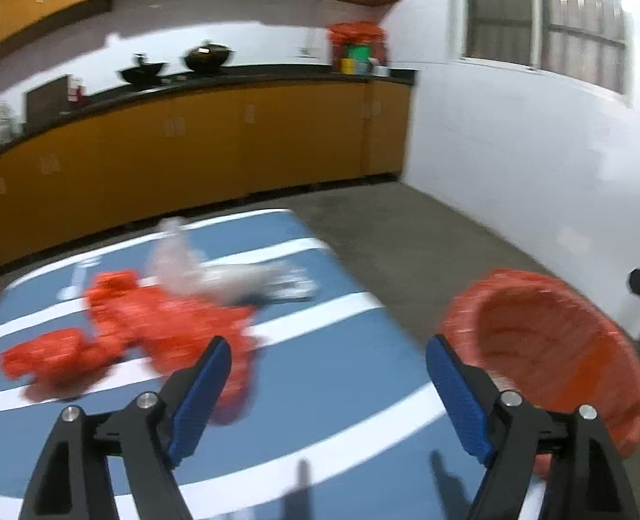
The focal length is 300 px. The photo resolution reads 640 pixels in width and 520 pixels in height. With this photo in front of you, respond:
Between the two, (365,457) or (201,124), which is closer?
(365,457)

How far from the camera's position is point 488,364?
1.256ft

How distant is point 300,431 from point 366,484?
2.38 inches

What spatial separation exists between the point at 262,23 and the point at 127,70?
1.003 metres

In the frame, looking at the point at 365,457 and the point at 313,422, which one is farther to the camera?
the point at 313,422

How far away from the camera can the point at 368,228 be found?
1513mm

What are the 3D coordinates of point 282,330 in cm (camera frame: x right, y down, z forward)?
(-3.5, 6.5, 26.8)

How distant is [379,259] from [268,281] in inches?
40.61

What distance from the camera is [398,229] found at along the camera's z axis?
1.508 meters

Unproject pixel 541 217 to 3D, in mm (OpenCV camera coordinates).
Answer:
(1124, -221, 1189)

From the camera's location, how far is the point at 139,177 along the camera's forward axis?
1325mm

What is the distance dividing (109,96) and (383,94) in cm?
182.4

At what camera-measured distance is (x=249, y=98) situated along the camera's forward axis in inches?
54.45

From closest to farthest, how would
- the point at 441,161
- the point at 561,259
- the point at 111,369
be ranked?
the point at 111,369 → the point at 561,259 → the point at 441,161

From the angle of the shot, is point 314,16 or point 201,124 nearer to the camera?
point 201,124

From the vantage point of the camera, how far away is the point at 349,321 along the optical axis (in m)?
0.280

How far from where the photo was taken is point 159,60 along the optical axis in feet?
4.622

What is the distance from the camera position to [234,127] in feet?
4.707

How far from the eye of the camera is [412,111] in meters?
1.826

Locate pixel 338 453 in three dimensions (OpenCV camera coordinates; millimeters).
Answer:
(11, 131, 170)

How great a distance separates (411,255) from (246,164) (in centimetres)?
101.7

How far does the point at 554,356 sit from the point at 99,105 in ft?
6.133

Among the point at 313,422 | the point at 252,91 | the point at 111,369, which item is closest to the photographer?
the point at 313,422
